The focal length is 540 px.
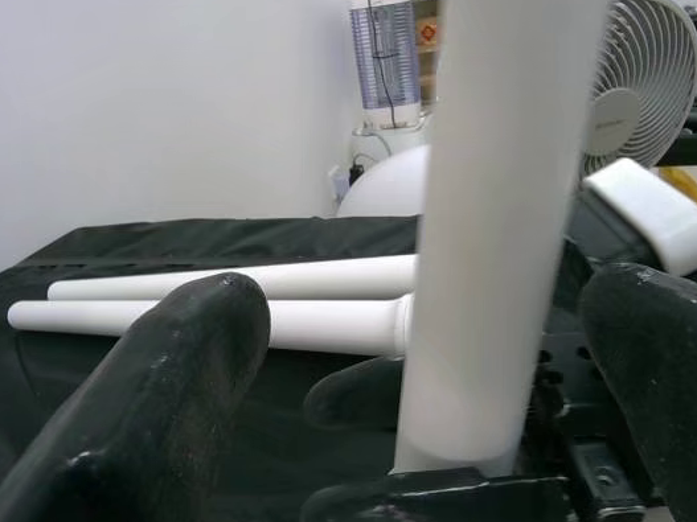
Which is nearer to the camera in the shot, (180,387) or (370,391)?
(180,387)

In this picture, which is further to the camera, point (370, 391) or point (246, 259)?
point (246, 259)

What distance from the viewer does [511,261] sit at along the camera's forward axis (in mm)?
123

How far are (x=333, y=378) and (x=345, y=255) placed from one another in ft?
0.993

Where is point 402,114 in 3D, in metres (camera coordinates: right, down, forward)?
(0.112, -0.296, 1.084)

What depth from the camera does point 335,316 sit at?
0.371 metres

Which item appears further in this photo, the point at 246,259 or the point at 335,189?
the point at 335,189

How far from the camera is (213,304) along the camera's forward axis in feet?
0.267

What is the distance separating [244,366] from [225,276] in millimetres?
17

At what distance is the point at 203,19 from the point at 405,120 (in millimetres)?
431

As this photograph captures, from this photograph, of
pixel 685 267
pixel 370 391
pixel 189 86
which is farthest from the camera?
pixel 189 86

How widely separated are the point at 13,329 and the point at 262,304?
1.580ft

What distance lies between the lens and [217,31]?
2.838 feet

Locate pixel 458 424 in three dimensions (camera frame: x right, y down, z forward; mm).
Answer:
(29, 44, 138)

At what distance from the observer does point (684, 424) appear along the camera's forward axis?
70mm

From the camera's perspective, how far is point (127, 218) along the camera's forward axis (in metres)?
0.774

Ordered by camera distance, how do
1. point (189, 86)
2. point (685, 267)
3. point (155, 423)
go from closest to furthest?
point (155, 423) < point (685, 267) < point (189, 86)

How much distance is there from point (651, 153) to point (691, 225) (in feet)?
1.701

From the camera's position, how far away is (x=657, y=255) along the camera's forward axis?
0.129 m

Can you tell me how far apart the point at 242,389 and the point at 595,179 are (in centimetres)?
11.6

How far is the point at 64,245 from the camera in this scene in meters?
0.655

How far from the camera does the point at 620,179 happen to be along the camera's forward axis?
0.145 meters

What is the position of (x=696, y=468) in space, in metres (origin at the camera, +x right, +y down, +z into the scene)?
(0.047, 0.028, 0.068)
